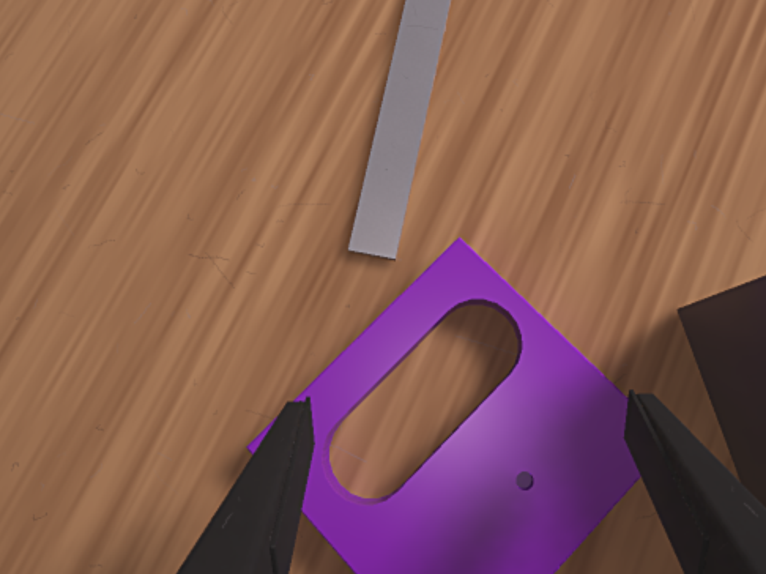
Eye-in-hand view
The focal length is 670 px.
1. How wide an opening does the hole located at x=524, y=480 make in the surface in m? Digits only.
0.005
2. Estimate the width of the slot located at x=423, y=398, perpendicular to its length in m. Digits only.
0.023
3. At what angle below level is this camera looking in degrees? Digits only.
79
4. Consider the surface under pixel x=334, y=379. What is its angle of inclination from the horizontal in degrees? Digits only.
0
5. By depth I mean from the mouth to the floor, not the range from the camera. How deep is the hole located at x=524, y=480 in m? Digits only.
0.004
